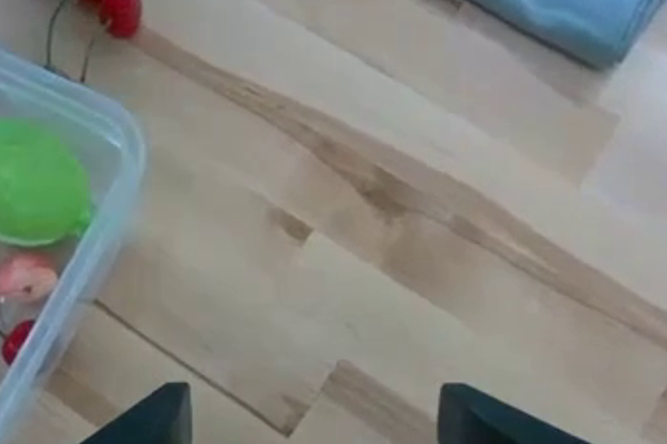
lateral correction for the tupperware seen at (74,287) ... left: 8.3cm
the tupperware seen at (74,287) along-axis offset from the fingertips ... 12.0cm
